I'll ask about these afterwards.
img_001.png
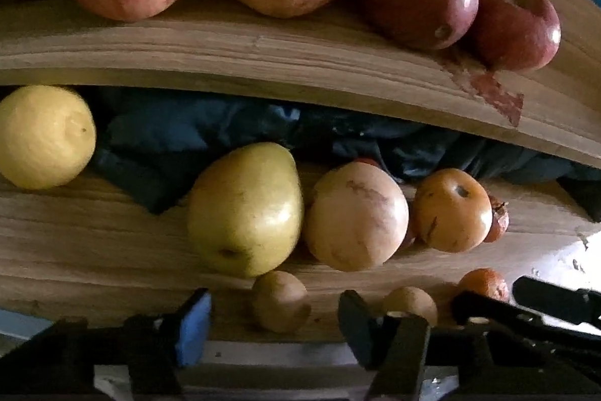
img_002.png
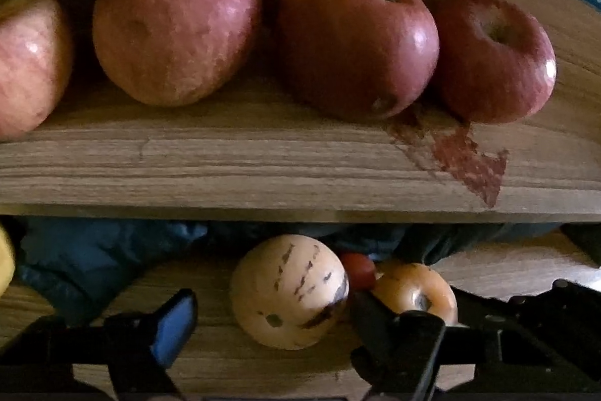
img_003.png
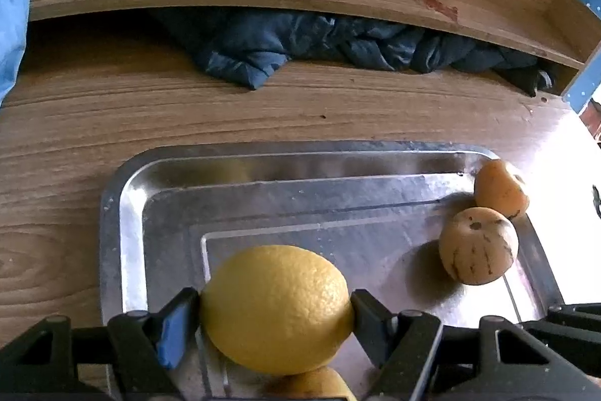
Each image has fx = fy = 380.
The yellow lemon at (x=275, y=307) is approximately six centimetres in width.
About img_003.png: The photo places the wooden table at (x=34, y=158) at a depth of twenty-one centimetres.
